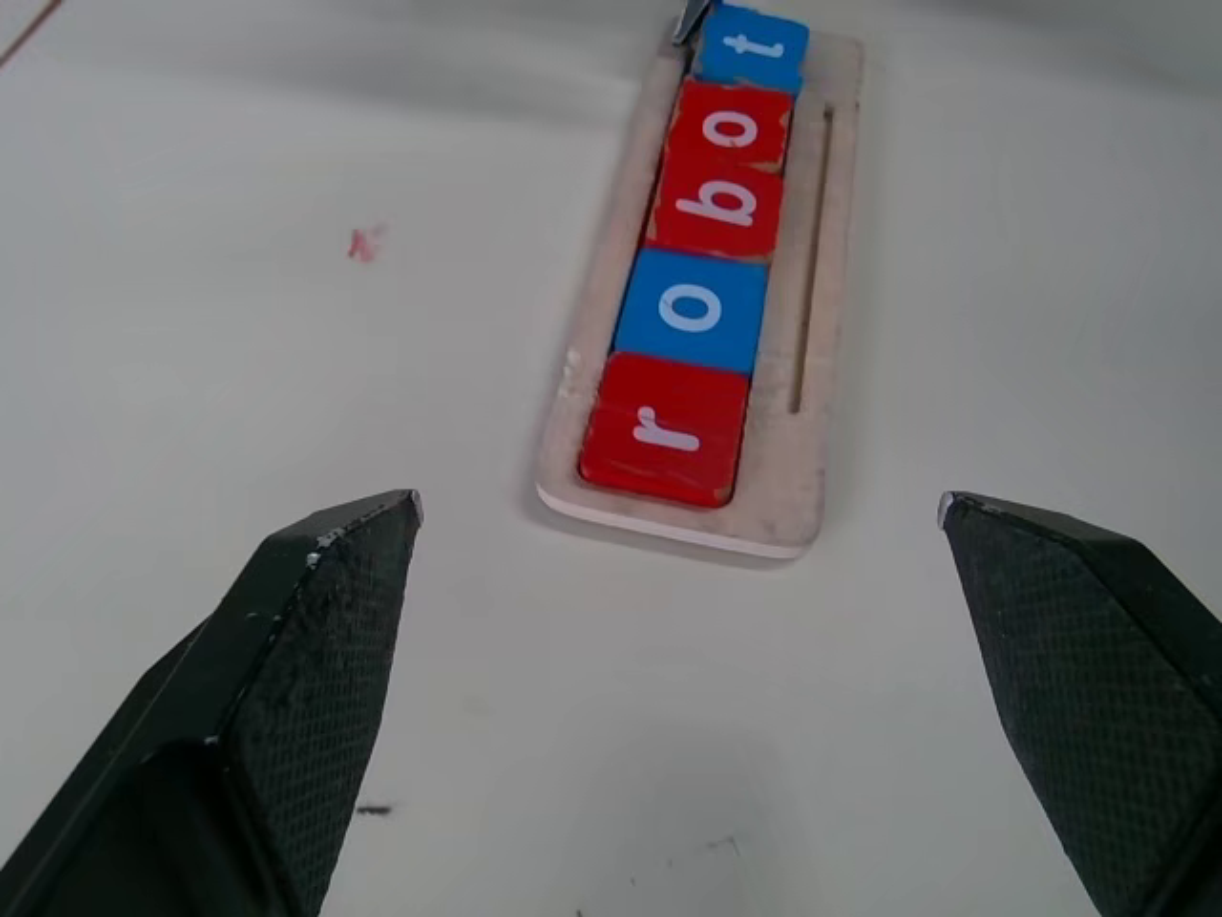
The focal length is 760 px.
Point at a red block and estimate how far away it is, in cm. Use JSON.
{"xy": [663, 434], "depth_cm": 15.7}
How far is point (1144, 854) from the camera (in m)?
0.064
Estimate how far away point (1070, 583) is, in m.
0.075
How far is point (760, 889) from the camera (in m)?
0.125
